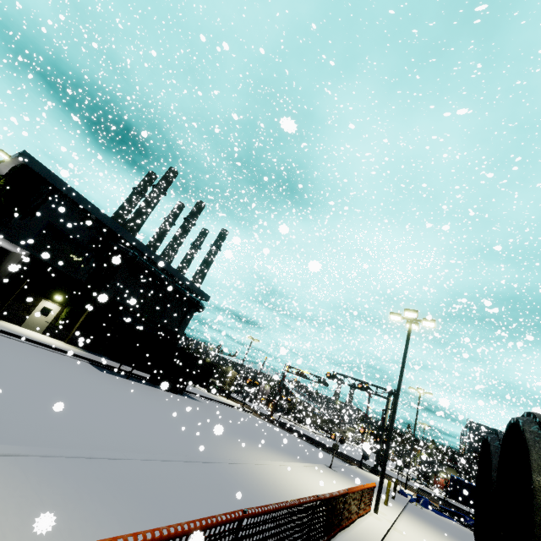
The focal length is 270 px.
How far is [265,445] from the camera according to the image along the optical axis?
18516 mm

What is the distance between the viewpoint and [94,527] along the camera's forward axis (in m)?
4.01

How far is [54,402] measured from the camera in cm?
910

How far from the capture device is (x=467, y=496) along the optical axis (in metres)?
24.7

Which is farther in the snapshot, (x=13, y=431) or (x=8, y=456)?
(x=13, y=431)

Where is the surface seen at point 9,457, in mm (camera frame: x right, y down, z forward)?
(-4560, 3274, 4730)

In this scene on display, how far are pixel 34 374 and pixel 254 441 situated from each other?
13324 millimetres

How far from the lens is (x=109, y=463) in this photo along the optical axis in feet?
19.9

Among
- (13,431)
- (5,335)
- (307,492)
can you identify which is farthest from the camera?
(5,335)

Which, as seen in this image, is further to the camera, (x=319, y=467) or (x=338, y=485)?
(x=319, y=467)

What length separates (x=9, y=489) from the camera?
13.1 feet

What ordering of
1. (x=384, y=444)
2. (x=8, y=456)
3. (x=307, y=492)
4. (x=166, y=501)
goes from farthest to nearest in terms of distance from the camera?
(x=384, y=444) → (x=307, y=492) → (x=166, y=501) → (x=8, y=456)

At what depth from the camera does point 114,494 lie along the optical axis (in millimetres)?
5043

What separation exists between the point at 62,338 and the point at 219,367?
26.6m

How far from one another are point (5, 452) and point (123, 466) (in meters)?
2.38

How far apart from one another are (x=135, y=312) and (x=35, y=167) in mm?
14755

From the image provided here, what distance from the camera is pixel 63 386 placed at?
11.4 m

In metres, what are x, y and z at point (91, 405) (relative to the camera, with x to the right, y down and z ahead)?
(-7.00, 5.28, 10.59)

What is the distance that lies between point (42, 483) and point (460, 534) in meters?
24.7

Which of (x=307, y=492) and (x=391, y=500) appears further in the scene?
(x=391, y=500)

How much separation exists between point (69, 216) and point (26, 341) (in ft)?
34.1

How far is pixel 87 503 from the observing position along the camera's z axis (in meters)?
4.44

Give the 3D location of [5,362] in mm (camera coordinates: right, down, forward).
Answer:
(-10922, 3780, 11148)
